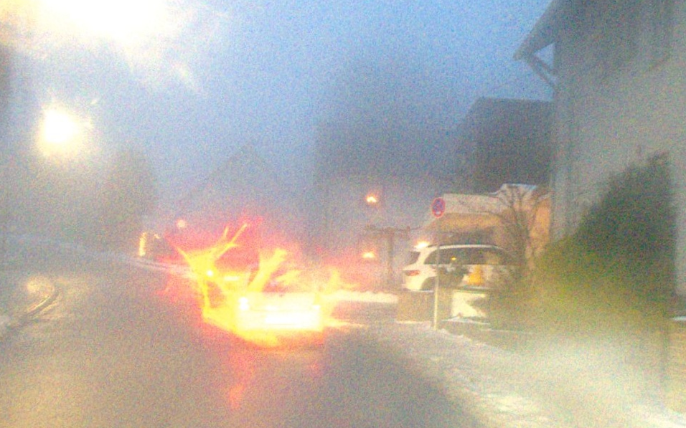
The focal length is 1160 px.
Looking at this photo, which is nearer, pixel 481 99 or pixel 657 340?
pixel 657 340

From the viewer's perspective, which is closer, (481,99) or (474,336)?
(474,336)

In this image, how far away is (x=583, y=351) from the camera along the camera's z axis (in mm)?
15198

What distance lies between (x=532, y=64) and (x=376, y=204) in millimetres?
32956

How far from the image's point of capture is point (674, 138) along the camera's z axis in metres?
17.7

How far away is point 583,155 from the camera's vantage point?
78.4ft

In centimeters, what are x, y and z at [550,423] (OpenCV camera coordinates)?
(190, 183, 1049)

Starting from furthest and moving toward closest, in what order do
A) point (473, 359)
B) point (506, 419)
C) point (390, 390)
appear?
point (473, 359), point (390, 390), point (506, 419)

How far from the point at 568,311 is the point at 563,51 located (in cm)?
1059

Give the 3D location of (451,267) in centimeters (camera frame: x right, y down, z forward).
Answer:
(238, 112, 2529)

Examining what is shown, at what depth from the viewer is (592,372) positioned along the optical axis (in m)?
14.8

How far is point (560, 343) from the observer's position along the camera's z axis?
16.8 metres

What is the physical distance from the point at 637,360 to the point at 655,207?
74.2 inches

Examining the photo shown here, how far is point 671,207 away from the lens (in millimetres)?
14508

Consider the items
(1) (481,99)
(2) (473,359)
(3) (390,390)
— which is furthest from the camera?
(1) (481,99)

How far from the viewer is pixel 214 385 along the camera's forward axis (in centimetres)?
1412

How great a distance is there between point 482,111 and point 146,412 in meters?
22.9

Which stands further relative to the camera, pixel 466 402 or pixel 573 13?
pixel 573 13

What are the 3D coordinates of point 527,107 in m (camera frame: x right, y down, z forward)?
(5.26, -2.91, 33.03)

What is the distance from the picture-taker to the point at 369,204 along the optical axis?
59508 millimetres

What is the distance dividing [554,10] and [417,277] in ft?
30.3

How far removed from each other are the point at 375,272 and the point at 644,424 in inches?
1909

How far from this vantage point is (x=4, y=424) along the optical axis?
34.3ft
